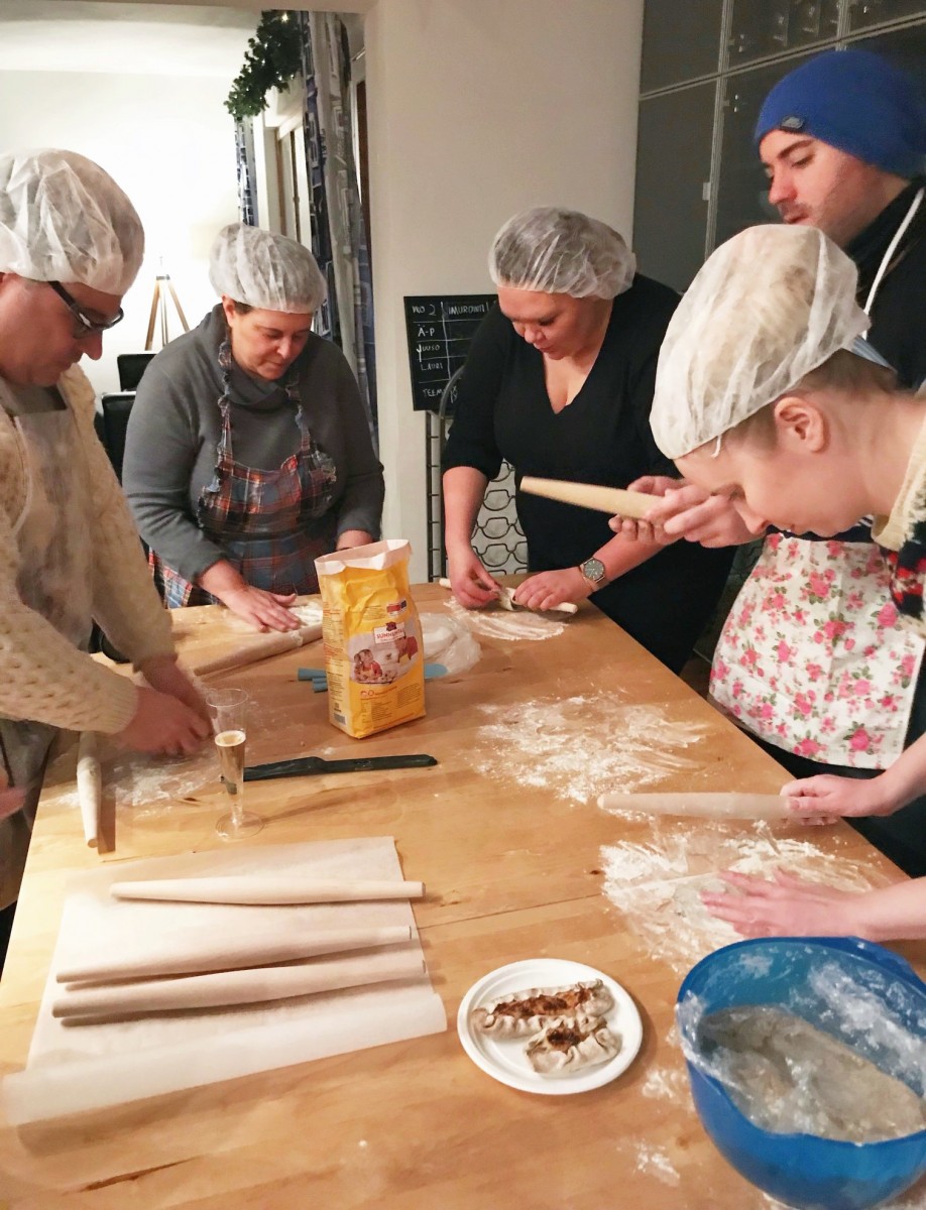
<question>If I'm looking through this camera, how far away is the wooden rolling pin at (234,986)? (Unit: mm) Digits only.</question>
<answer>1309</answer>
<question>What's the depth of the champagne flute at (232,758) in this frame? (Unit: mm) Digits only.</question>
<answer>1577</answer>
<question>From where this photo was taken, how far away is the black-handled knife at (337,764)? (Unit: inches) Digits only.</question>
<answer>67.4</answer>
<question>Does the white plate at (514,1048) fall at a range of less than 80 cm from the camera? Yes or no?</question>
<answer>no</answer>
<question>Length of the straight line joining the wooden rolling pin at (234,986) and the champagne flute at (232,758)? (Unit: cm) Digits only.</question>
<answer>33.9</answer>
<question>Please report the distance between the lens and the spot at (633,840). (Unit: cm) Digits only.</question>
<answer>154.6</answer>
